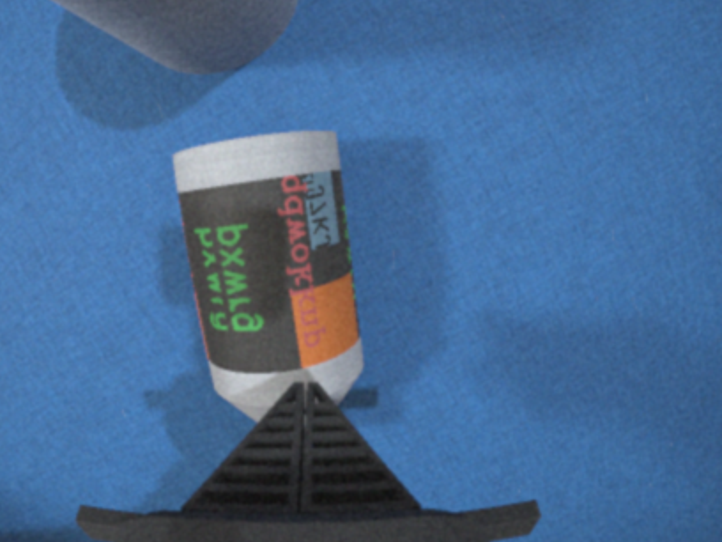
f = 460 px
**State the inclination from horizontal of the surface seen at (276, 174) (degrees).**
19

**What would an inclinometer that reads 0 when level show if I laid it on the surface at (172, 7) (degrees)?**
90

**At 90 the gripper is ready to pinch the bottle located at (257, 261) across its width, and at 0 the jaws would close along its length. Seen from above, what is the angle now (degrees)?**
85

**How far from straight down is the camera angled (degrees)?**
13

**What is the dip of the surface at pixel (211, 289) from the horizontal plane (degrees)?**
38

